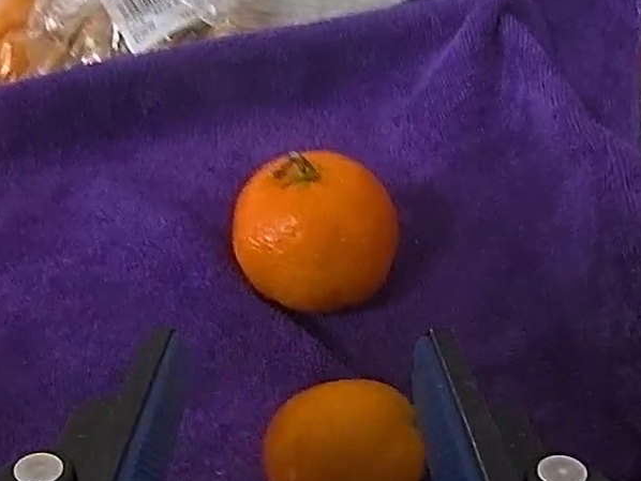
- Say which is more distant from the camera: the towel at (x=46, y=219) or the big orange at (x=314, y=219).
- the towel
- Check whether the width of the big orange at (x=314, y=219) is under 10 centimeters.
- yes
